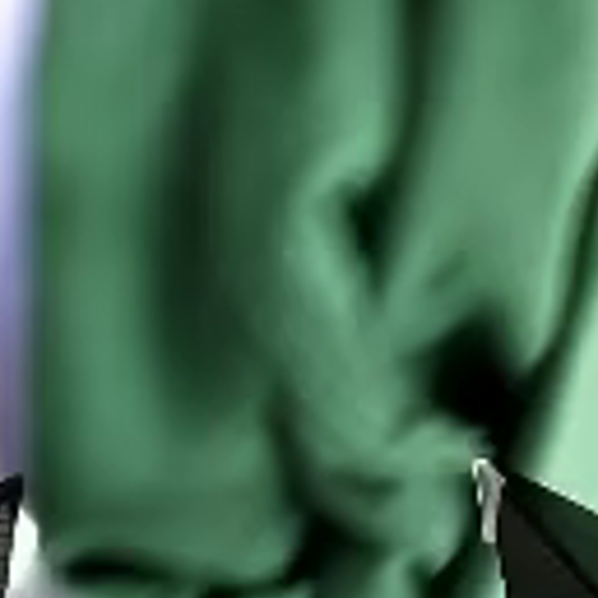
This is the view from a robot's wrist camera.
[request] How far from the point at (127, 261) is the point at (201, 271)? In m, please.
[reply] 0.012 m
[request] Give me the range from the camera to the point at (118, 238). In m, please.
[reply] 0.178 m
[request] Next: the point at (424, 387) or the point at (164, 122), which is closer to the camera?
[reply] The point at (164, 122)
[request] Depth reading at the point at (201, 271)? In m, please.
[reply] 0.182 m
[request] How far into the scene is the point at (127, 261), counting from the camera? In m, please.
[reply] 0.181 m
